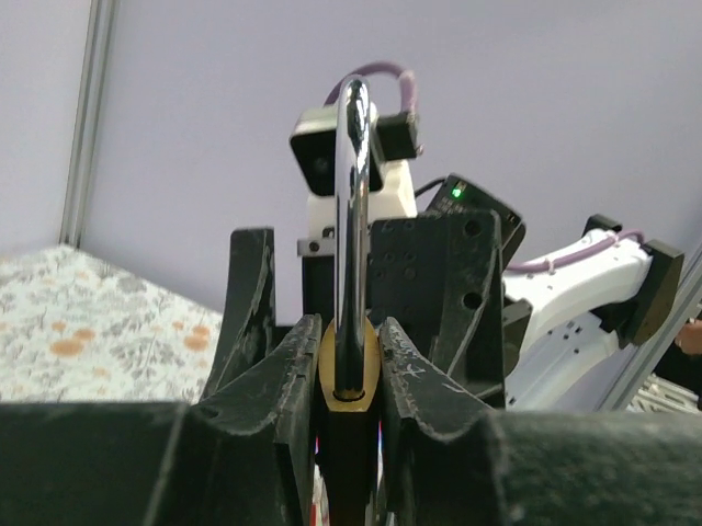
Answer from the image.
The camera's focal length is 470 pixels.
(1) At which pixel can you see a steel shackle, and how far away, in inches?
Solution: (x=353, y=219), 4 inches
